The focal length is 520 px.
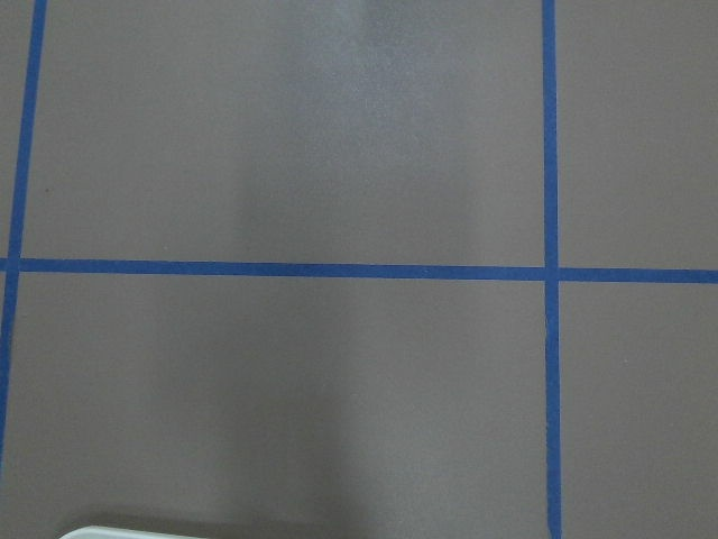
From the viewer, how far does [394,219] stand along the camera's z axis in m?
0.386

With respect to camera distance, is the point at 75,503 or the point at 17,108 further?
the point at 17,108

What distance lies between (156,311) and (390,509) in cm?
22.2

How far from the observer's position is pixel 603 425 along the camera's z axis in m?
0.371

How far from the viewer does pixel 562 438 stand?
1.215 ft

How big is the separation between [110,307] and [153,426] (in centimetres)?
9.3

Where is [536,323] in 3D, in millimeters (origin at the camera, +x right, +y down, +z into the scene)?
(129, 41, 378)

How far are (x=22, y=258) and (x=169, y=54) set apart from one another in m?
0.190

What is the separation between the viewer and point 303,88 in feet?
1.299

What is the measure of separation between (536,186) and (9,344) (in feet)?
1.338

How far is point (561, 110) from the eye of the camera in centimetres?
39.2

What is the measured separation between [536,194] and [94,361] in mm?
349

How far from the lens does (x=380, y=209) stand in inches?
15.23

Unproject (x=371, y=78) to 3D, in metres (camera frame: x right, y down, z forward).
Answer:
(0.010, -0.145, 0.396)

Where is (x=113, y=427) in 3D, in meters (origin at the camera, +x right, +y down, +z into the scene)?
(-0.178, 0.116, 0.374)

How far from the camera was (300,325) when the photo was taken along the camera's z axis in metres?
0.380

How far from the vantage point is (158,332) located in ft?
1.248

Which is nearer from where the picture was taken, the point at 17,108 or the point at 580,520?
the point at 580,520

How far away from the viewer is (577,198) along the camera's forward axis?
38.6 centimetres

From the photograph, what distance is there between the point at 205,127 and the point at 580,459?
0.368 metres
